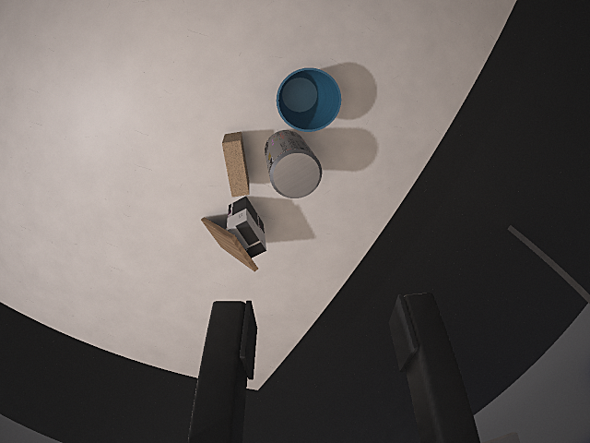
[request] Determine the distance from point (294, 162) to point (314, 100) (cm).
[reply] 14
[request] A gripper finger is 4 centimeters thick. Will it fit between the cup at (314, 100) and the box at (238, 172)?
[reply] yes
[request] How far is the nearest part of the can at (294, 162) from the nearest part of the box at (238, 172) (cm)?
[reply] 3
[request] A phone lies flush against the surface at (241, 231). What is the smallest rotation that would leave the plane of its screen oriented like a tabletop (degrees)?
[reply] 0
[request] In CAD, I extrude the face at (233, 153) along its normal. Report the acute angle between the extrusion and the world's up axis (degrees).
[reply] 0
